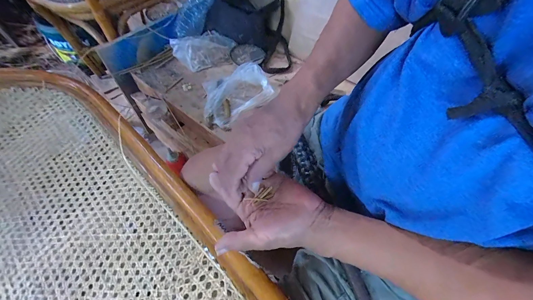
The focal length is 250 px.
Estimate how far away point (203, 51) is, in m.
0.70
